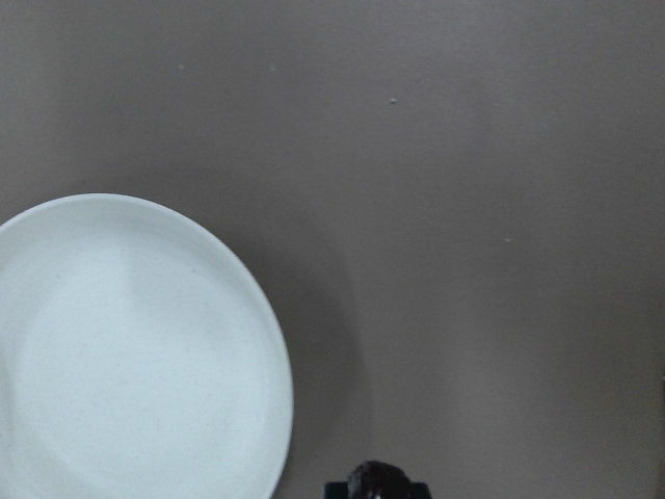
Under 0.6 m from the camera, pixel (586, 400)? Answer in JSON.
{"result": true}
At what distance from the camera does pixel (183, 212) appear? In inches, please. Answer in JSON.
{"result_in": 10.5}
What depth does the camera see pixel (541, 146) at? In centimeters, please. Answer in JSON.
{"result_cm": 24.5}
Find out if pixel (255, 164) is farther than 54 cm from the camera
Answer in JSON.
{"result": false}
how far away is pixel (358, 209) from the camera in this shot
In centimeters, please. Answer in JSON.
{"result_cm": 25.3}
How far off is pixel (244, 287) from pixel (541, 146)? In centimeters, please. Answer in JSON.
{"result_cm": 16.9}
